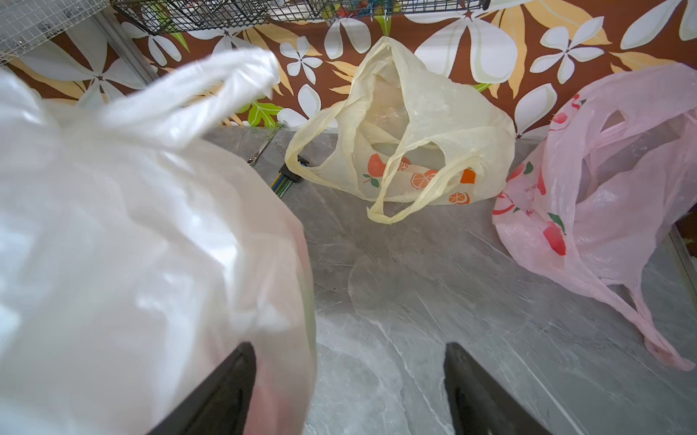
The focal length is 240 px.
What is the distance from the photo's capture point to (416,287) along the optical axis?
0.399 meters

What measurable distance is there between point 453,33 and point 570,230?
0.361 metres

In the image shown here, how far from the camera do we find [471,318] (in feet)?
1.189

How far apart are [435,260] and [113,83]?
0.885 metres

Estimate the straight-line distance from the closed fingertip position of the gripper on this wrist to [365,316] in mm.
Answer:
310

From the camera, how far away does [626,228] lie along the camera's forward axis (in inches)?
12.26

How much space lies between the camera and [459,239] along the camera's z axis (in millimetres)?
431

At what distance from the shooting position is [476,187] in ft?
1.234

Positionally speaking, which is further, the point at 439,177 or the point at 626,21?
the point at 626,21

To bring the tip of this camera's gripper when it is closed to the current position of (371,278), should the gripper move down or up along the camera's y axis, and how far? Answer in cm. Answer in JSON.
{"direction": "down", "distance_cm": 4.8}

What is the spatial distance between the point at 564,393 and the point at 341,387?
0.281m

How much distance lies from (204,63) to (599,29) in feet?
1.897

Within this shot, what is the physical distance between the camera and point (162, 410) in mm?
92

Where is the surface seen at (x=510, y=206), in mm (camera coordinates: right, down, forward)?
(256, -15, 380)

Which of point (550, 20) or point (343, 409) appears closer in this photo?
point (343, 409)

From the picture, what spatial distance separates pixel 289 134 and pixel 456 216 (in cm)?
47.5

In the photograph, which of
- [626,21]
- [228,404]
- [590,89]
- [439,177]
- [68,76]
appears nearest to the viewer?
[228,404]

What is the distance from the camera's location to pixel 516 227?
1.169 ft

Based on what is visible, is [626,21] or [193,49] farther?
[193,49]

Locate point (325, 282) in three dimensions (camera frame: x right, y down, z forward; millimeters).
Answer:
(-36, 108, 428)

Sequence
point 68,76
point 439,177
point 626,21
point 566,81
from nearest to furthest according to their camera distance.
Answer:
1. point 439,177
2. point 626,21
3. point 566,81
4. point 68,76

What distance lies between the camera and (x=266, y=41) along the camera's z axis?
1.789ft

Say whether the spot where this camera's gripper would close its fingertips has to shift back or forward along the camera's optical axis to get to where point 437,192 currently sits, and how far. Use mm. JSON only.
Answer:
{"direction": "forward", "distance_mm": 177}

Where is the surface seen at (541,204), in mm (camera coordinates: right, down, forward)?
(280, -16, 351)

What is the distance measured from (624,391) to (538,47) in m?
0.487

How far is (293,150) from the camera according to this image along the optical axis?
0.399 metres

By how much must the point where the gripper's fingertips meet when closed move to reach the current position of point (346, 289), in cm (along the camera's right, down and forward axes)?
(0.0, 6.5, 32.1)
